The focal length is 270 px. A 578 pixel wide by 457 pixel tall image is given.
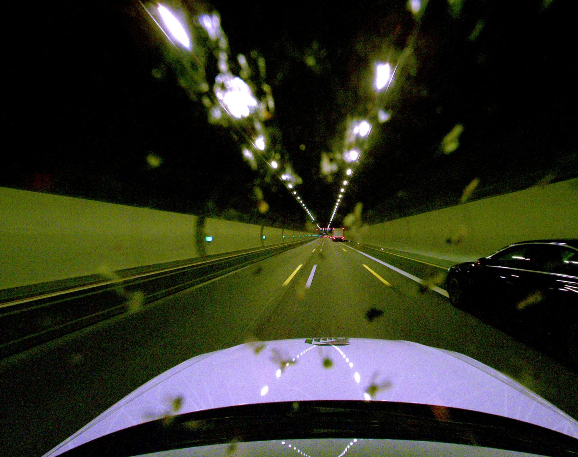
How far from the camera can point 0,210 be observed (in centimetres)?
923

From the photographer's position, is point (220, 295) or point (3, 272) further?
point (3, 272)

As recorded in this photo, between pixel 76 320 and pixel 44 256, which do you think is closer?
pixel 76 320

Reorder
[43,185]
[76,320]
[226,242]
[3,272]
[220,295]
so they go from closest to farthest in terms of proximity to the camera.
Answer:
[76,320] → [220,295] → [3,272] → [43,185] → [226,242]

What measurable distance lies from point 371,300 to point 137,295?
529 centimetres

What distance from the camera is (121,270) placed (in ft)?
44.2

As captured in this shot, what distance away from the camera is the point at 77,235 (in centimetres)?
1174

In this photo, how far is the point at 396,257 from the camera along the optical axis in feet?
56.4

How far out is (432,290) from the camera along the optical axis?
701 cm

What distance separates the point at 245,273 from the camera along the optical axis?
11694 mm

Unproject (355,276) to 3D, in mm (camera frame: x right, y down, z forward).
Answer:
(2502, 1749, 9705)

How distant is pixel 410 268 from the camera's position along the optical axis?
1140 centimetres

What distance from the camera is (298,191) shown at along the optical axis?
3895cm

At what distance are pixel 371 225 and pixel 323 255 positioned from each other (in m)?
23.2

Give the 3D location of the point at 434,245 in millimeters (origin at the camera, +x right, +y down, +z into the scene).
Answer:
(9576, 1088, 16699)

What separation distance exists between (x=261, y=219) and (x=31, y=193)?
29.5m

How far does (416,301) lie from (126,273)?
38.5 feet

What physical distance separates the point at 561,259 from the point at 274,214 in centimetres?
4195

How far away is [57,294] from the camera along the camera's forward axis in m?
8.64

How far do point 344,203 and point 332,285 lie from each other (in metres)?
38.9

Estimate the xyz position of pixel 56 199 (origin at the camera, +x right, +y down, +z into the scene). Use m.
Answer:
(-8.03, -0.99, 10.77)

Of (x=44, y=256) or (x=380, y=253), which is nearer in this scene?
(x=44, y=256)

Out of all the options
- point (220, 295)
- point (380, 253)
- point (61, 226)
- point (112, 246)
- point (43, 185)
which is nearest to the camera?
point (220, 295)
